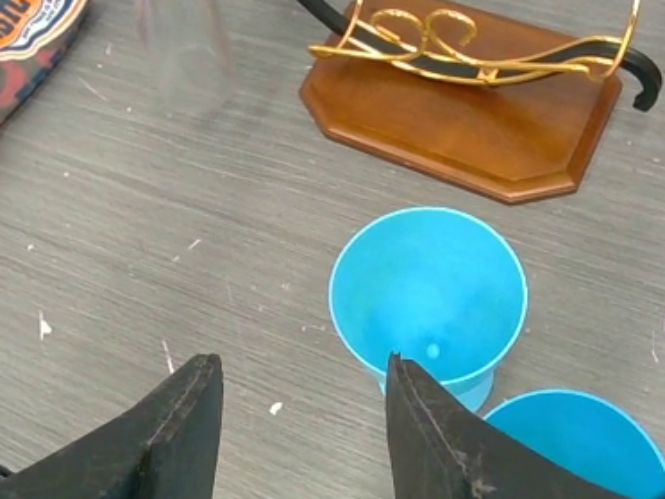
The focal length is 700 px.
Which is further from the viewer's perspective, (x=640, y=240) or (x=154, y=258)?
(x=154, y=258)

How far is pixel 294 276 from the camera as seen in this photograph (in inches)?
19.56

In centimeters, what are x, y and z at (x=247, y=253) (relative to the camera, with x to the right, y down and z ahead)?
(-6.2, 0.3, 50.9)

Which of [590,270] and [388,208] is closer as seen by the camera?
[590,270]

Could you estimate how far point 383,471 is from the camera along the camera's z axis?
0.44 meters

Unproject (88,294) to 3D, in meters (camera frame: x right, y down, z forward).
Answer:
(-0.182, 0.034, 0.518)

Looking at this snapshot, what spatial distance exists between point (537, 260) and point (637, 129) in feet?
0.39

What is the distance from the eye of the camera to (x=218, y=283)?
0.50 m

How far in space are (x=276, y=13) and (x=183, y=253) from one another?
0.22 m

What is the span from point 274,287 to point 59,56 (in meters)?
0.29

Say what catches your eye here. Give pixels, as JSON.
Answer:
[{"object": "wine glass", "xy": [181, 31]}]

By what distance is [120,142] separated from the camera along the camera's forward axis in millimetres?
563

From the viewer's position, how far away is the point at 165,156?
55.1cm

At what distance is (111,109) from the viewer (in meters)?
0.58

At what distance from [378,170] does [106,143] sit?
0.728 feet

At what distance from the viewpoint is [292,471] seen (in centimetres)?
44.7

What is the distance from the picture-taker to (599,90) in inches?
19.51

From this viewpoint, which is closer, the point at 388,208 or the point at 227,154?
the point at 388,208
